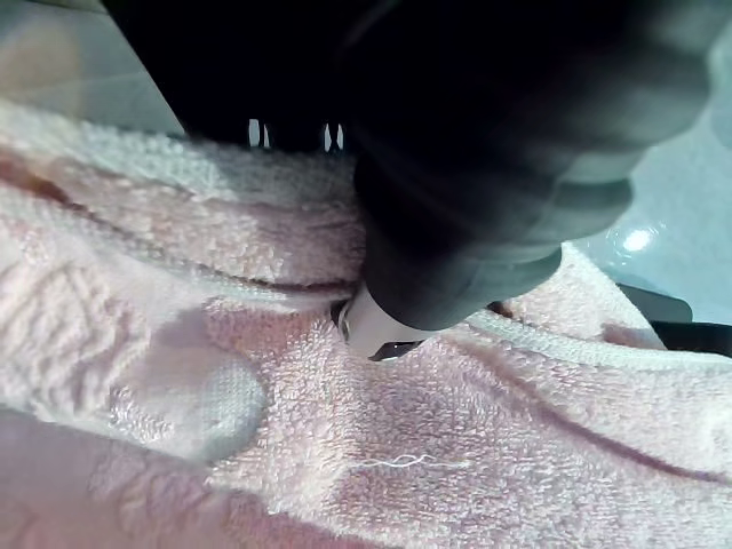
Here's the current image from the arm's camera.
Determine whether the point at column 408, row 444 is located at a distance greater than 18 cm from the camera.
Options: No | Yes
No
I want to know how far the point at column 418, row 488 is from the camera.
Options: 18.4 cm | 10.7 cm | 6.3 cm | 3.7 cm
10.7 cm
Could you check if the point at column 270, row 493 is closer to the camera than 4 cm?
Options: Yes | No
No
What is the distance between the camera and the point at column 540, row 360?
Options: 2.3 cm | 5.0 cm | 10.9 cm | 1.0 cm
10.9 cm
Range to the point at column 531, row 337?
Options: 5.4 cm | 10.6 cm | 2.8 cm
10.6 cm
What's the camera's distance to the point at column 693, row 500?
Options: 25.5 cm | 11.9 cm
11.9 cm
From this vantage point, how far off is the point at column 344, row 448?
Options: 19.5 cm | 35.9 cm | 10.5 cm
10.5 cm
